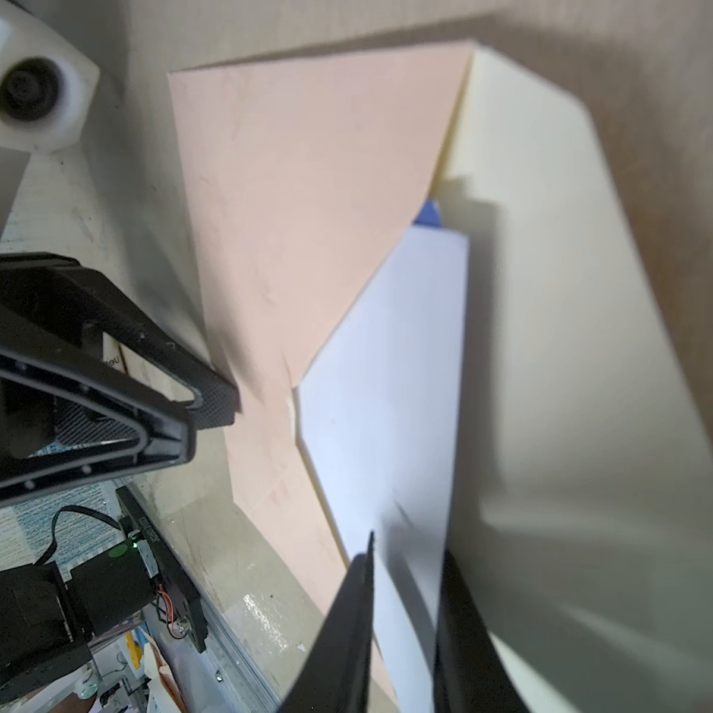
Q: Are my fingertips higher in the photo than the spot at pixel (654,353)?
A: No
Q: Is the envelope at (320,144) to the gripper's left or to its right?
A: Left
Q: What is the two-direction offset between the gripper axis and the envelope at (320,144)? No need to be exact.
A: 0.01 m left, then 0.09 m up
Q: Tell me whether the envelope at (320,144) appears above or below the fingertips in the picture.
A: Above
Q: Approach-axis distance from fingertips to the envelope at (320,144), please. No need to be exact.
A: 0.02 m
